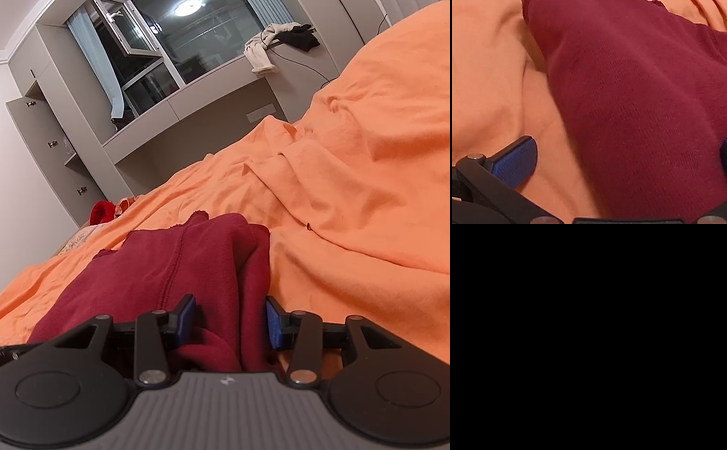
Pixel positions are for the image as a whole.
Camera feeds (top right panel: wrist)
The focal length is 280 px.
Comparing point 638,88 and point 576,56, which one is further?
point 576,56

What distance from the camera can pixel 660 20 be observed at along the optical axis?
0.236 metres

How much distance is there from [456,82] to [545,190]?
0.087 m

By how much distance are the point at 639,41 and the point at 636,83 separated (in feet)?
0.182

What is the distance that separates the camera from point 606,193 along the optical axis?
12.9cm

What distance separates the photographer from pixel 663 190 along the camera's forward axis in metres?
0.114

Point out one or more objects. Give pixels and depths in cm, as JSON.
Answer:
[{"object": "dark red knit garment", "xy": [645, 76], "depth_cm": 13.9}]

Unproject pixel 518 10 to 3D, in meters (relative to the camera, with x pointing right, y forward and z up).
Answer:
(-0.070, 0.252, 0.093)

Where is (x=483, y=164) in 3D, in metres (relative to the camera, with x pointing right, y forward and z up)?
(-0.040, 0.102, -0.021)

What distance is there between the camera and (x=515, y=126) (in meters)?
0.152

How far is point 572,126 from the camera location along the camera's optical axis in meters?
0.151

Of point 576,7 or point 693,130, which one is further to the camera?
point 576,7

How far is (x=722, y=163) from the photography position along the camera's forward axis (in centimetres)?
12.5

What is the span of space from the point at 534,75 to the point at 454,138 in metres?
0.074

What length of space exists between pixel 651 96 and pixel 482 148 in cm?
8.8

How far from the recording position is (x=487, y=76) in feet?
0.572

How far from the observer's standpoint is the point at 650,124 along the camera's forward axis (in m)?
0.126

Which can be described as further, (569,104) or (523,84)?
(523,84)
